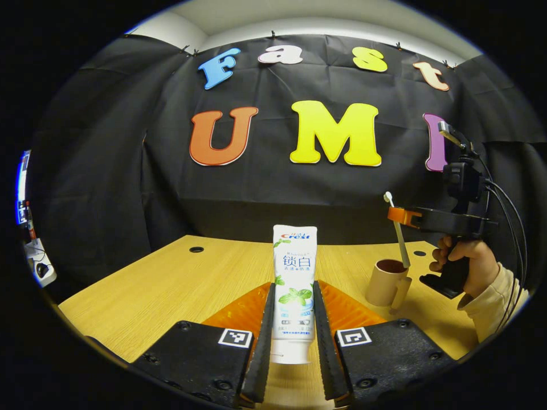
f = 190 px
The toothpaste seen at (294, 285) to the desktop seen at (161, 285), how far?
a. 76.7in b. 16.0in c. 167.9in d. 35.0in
b
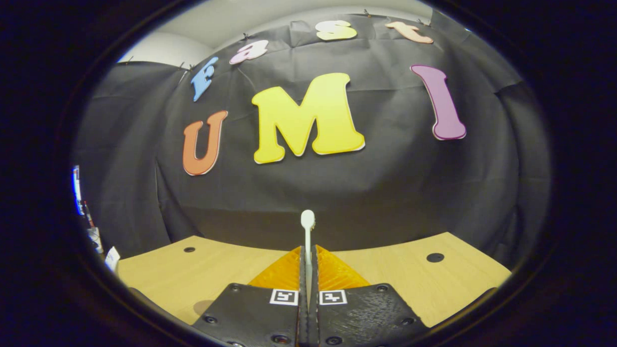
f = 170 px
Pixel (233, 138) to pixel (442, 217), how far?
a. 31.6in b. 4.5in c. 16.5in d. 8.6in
a
